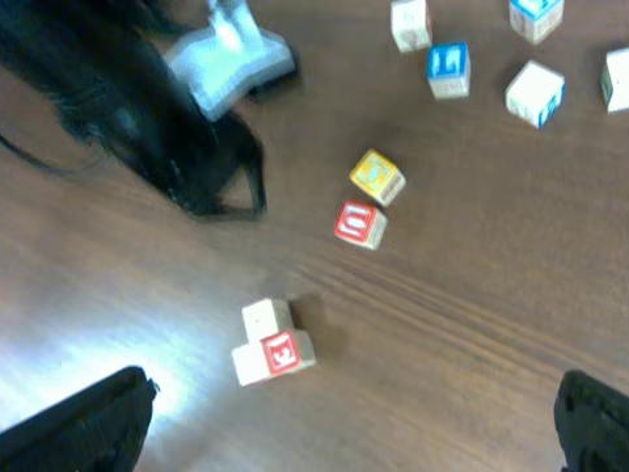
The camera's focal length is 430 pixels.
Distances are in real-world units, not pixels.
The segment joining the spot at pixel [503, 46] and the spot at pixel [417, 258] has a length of 7.9 inches.
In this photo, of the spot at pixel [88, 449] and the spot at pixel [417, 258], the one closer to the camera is the spot at pixel [88, 449].
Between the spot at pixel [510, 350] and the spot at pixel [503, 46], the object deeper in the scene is the spot at pixel [503, 46].
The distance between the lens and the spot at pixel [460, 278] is 13.1 inches.
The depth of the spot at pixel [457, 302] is 12.9 inches.
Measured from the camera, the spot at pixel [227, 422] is 15.7 inches away.
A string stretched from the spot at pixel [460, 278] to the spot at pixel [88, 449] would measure 11.7 inches.
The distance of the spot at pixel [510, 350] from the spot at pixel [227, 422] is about 10.2 inches.
